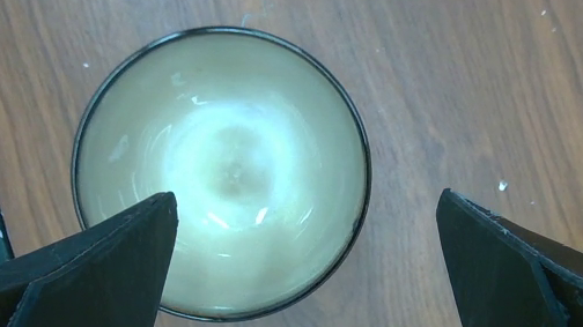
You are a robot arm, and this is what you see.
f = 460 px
The separation between the fingertips and the cream bowl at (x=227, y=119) measures 4.4 inches.
